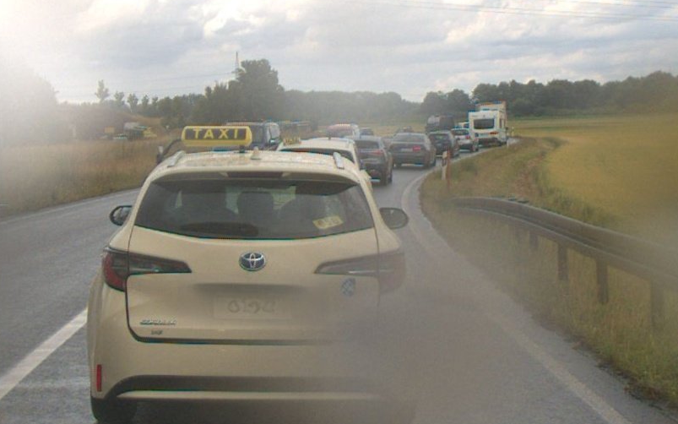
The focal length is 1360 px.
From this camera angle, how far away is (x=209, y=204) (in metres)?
7.02

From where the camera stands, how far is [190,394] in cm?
663

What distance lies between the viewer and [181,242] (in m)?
6.44

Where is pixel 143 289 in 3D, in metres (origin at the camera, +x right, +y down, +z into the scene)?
(-0.92, 0.35, 6.41)

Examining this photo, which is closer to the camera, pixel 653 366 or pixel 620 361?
pixel 653 366

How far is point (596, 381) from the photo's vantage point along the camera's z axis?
9062 mm

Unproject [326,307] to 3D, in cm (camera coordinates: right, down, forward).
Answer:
(-6, 42, 642)

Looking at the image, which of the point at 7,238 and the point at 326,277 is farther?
the point at 7,238

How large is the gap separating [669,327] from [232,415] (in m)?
5.29

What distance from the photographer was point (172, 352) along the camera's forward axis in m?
6.36

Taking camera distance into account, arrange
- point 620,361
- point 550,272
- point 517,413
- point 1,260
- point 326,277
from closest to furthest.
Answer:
point 326,277 → point 517,413 → point 620,361 → point 550,272 → point 1,260

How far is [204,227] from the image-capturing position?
6510mm

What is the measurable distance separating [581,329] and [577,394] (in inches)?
107

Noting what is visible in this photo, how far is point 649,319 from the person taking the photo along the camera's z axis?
1120 cm

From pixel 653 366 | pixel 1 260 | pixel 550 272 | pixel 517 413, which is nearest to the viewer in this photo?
pixel 517 413

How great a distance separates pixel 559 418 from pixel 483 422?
17.6 inches

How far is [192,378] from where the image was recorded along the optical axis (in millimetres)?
6329

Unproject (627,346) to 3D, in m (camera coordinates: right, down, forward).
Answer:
(2.03, 0.90, 9.75)

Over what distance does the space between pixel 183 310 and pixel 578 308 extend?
19.7 ft

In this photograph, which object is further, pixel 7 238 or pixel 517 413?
pixel 7 238

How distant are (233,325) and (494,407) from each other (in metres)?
2.23

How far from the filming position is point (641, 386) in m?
8.76

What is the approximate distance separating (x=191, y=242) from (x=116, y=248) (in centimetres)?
45
